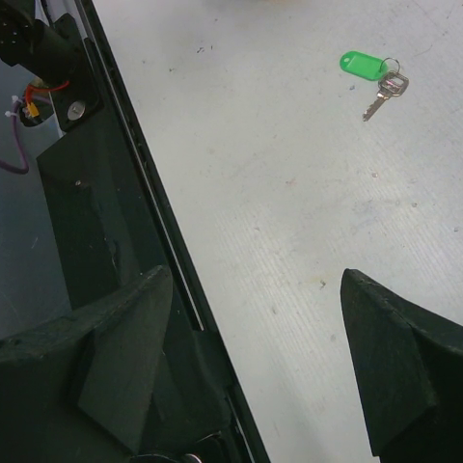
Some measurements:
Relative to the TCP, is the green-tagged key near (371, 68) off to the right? yes
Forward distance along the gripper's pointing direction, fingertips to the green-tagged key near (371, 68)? 26.9 centimetres
